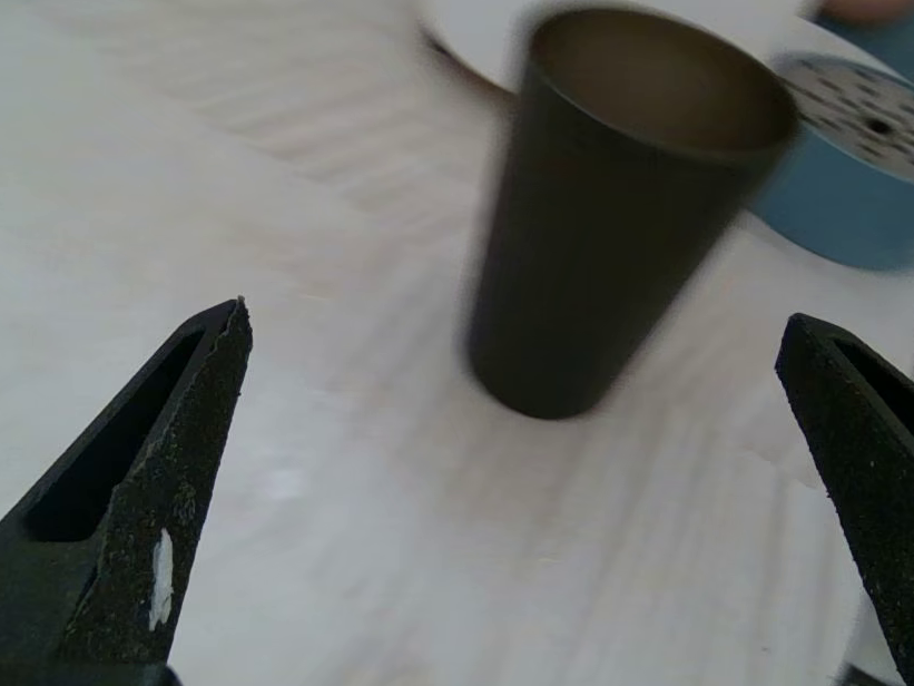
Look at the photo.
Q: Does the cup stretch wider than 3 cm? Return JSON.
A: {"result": true}
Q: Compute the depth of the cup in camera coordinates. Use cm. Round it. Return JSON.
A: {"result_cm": 19}
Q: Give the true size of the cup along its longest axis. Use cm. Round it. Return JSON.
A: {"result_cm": 13}
